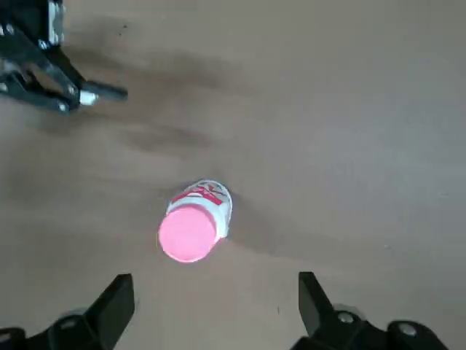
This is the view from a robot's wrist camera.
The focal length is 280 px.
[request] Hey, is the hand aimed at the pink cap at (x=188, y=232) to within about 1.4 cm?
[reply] no
